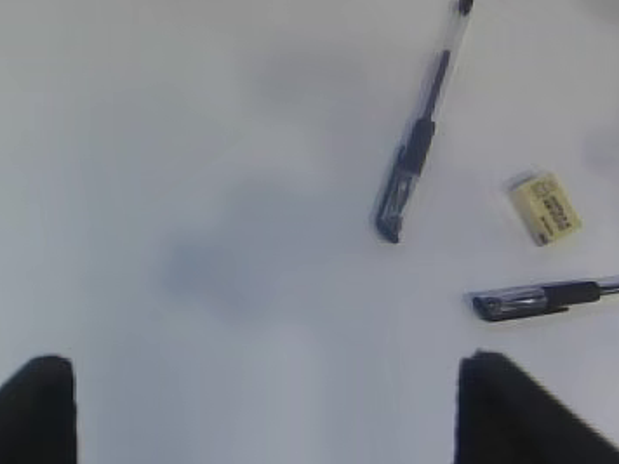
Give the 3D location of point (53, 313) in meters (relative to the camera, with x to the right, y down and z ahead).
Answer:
(-0.106, 0.034, 0.351)

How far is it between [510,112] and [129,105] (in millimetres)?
202

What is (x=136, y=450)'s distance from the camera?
1.142 ft

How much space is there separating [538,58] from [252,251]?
0.203 meters

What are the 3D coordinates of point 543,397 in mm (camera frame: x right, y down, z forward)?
(28, 20, 106)

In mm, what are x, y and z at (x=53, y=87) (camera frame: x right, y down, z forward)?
(-116, -65, 377)

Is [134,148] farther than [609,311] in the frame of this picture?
No

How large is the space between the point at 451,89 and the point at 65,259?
8.57 inches

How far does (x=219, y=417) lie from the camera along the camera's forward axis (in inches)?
14.29

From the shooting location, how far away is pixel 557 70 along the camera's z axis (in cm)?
47.7

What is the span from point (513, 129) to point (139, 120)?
0.198 metres

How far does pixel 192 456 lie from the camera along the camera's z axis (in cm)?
35.5

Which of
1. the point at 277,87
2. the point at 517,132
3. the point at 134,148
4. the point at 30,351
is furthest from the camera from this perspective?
the point at 517,132

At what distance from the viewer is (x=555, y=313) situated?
1.423 ft

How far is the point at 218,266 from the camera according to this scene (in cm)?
38.1

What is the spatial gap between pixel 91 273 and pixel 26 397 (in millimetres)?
265

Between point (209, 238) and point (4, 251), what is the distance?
8.8 cm

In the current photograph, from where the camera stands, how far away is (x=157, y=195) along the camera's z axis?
14.95 inches

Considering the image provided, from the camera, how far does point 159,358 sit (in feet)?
1.184

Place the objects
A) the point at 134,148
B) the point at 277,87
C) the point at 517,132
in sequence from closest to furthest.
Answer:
the point at 134,148 < the point at 277,87 < the point at 517,132

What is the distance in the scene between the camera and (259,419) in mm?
369

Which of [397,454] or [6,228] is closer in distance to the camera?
[6,228]

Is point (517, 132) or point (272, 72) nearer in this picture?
point (272, 72)
